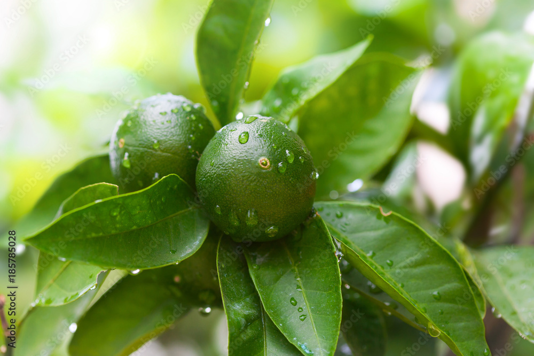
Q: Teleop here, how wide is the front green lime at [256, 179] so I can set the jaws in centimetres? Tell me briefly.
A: Somewhere near 4.3 cm.
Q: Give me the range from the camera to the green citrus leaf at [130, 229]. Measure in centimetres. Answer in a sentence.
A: That's 17.9 cm.
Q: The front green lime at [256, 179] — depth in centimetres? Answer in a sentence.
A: The camera is 18.6 cm from the front green lime at [256, 179].
